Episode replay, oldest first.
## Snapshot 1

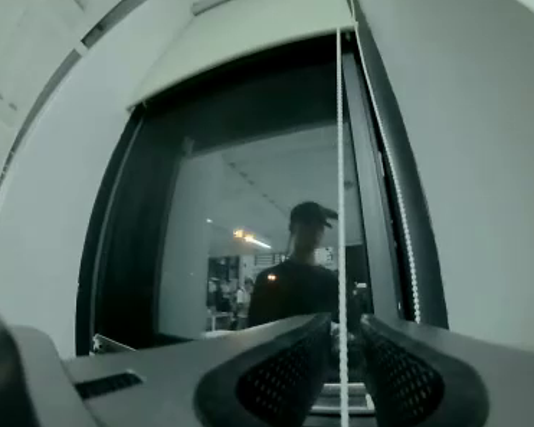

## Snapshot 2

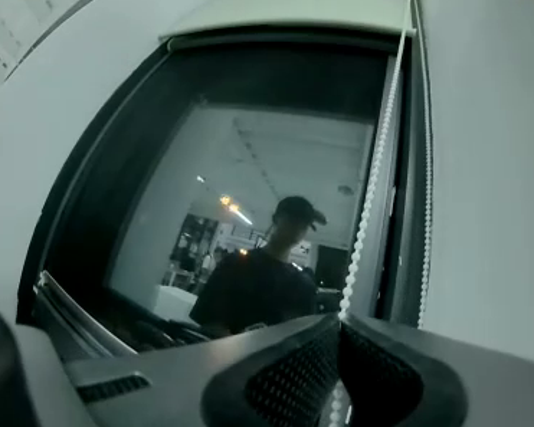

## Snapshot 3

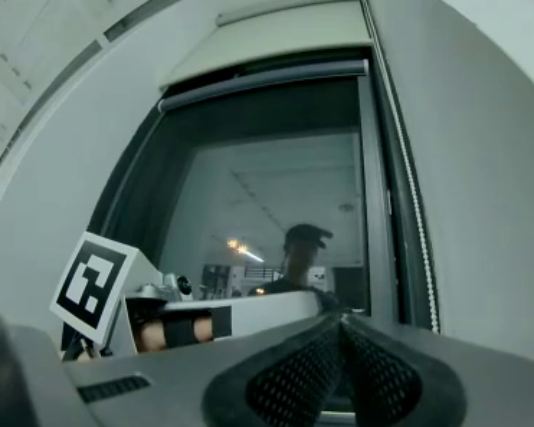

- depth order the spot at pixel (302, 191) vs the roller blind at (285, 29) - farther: The roller blind at (285, 29)
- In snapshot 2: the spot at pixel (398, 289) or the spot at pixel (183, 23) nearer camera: The spot at pixel (398, 289)
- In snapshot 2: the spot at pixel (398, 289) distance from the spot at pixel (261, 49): 61.1 centimetres
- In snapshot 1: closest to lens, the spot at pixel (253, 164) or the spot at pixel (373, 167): The spot at pixel (373, 167)
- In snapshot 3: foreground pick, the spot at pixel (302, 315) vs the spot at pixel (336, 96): The spot at pixel (302, 315)
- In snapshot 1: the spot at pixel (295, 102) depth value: 43.8 centimetres
